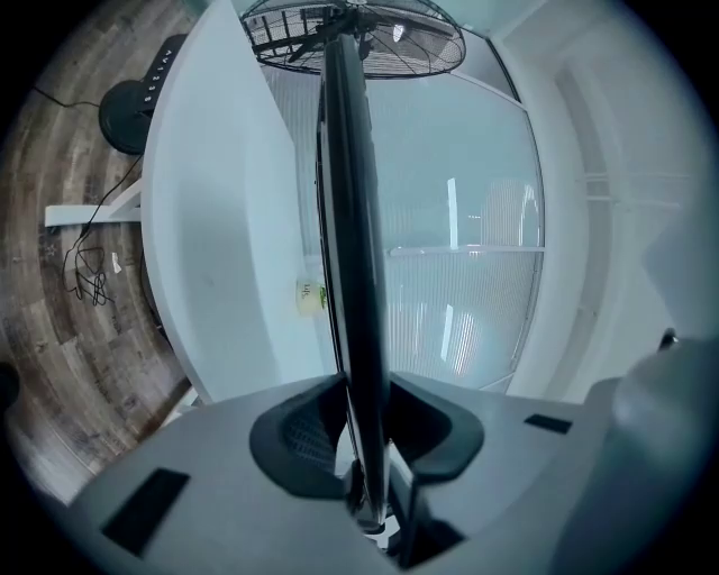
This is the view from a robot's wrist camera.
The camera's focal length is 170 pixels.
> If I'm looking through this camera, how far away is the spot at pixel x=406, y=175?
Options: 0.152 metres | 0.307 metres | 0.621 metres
0.621 metres
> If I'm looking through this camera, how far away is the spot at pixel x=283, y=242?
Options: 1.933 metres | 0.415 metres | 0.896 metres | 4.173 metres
0.415 metres
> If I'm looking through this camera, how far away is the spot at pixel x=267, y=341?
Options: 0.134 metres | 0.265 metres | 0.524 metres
0.265 metres
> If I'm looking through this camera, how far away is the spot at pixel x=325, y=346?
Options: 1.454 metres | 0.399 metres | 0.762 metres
0.762 metres
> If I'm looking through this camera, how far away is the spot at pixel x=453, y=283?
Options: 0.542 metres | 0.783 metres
0.783 metres
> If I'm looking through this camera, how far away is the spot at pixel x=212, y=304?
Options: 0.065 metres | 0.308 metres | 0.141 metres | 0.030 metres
0.141 metres
